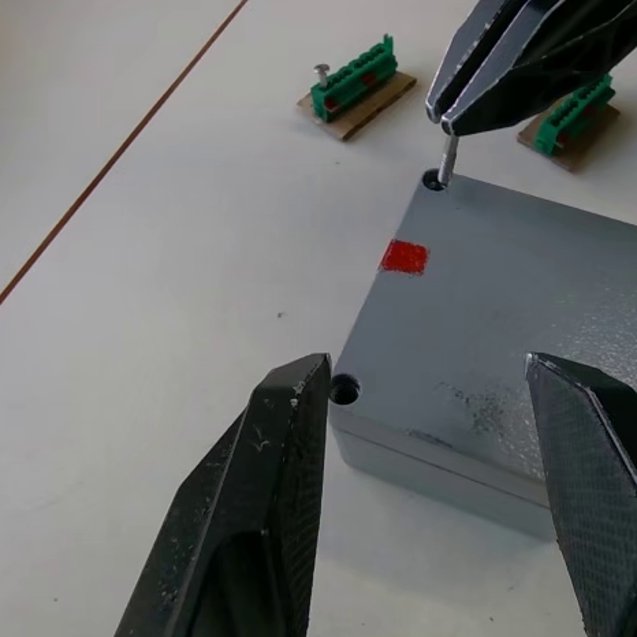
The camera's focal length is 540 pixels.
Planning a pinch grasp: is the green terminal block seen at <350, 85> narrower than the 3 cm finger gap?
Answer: yes
